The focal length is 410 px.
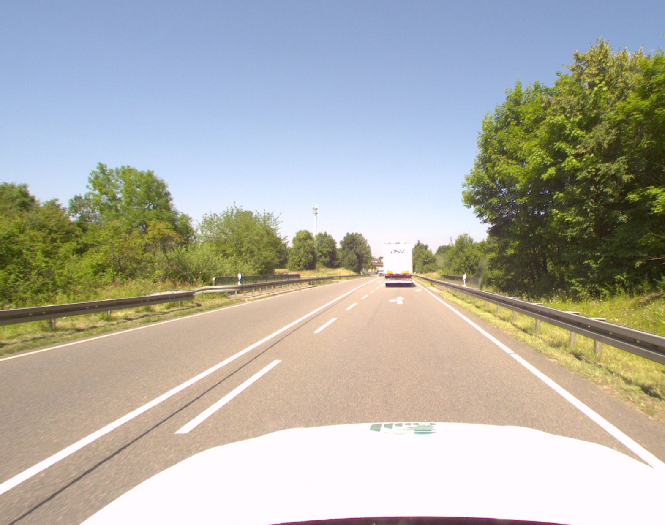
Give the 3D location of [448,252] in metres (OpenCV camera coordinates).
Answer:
(16.30, -1.37, 54.45)

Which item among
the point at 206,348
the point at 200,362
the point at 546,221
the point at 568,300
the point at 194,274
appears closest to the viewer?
the point at 200,362

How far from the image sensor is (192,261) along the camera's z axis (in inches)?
990

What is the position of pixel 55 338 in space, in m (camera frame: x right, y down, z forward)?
(-5.98, 1.68, 10.20)

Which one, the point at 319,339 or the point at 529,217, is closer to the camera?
the point at 319,339

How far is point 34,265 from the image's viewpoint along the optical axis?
14.8 meters

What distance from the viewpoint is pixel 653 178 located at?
41.0 feet

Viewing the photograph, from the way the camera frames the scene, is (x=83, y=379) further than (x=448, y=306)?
No

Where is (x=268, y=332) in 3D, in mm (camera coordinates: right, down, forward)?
(-1459, 1700, 10384)

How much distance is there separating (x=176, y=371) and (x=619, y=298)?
13.0 meters

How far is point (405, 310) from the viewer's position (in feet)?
49.0

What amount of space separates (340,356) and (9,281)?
12.4m

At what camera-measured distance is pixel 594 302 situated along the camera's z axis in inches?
513

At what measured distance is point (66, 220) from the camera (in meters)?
29.7

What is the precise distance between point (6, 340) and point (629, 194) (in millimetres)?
17478

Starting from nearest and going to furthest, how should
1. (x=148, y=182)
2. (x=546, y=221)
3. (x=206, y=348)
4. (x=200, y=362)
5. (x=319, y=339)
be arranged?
(x=200, y=362) → (x=206, y=348) → (x=319, y=339) → (x=546, y=221) → (x=148, y=182)

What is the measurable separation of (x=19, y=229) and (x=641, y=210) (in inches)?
824

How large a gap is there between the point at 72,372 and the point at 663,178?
1586 centimetres

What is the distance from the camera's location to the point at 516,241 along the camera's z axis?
2053 cm

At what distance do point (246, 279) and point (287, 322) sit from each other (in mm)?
15077

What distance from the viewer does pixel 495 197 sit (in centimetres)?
2208

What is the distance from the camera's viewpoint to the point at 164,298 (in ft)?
49.9

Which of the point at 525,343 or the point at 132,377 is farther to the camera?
the point at 525,343
